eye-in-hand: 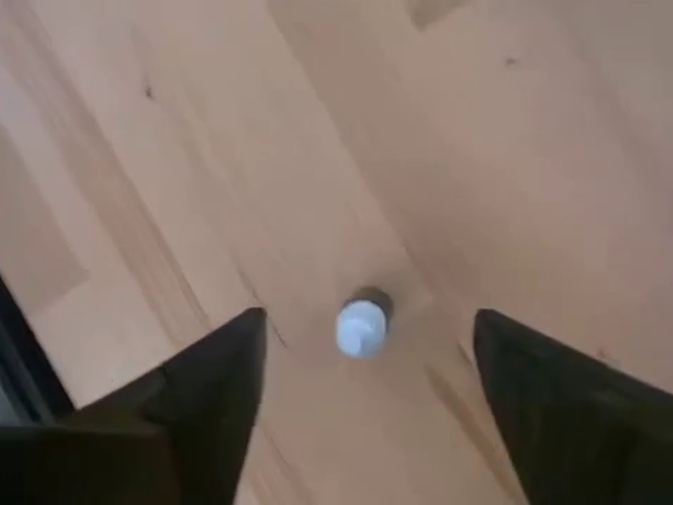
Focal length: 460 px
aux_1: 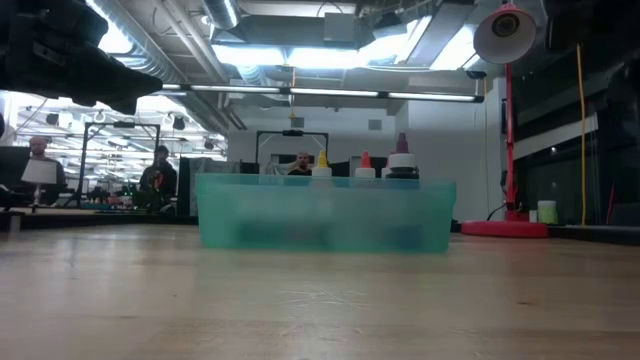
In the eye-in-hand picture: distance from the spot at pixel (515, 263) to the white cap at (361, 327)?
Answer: Approximately 7.2 centimetres
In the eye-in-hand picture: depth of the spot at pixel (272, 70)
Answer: Approximately 19.6 centimetres
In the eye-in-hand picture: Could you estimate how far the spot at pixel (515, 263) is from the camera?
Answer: Approximately 18.2 centimetres
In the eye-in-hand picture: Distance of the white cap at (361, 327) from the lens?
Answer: Approximately 15.6 centimetres
